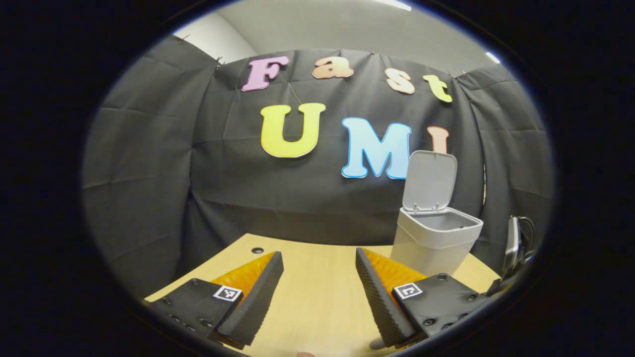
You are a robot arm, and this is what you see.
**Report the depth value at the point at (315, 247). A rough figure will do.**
About 74cm from the camera.

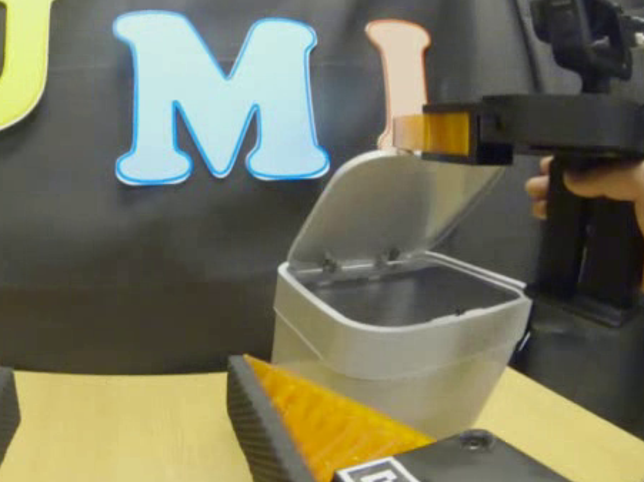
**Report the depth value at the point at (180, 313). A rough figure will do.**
About 77cm from the camera.

